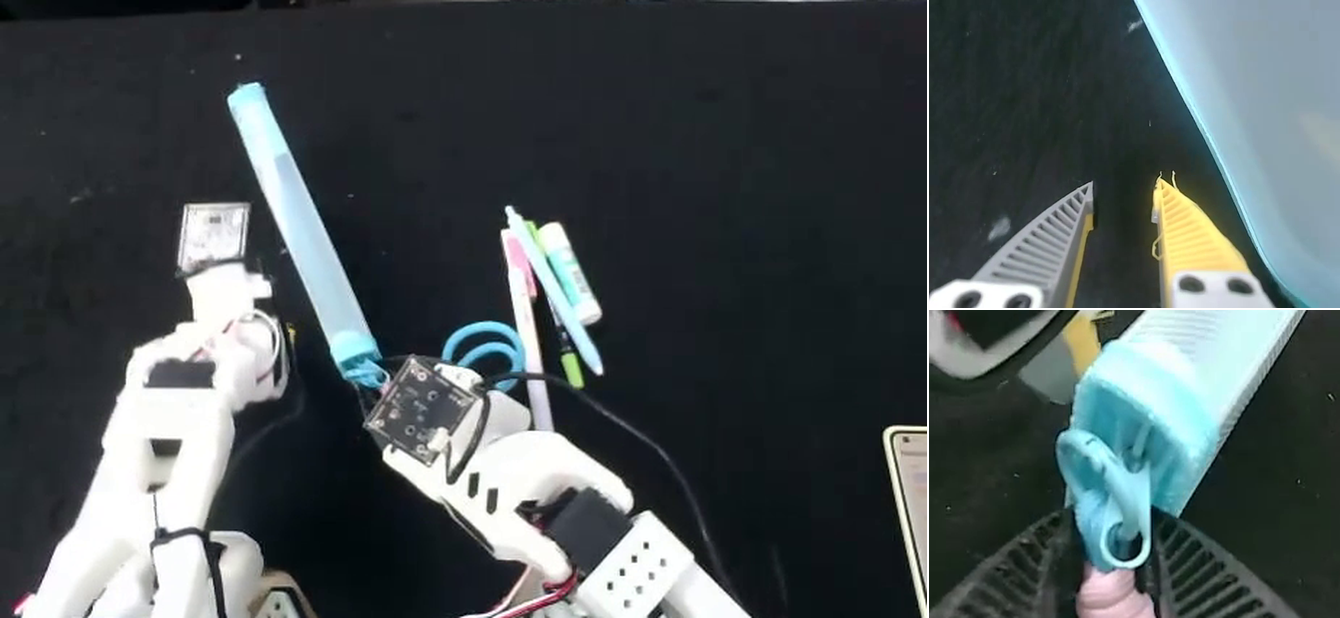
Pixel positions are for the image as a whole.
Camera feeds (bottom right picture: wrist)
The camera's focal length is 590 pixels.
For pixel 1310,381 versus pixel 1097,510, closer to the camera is pixel 1097,510.
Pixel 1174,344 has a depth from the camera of 12.1 cm.
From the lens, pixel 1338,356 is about 32.5 cm away.
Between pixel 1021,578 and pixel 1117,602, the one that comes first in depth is pixel 1021,578.
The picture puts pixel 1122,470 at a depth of 11.7 cm.
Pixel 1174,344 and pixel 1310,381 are 20.8 cm apart.
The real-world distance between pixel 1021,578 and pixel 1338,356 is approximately 27.0 cm.
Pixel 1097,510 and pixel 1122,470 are 1.0 cm apart.
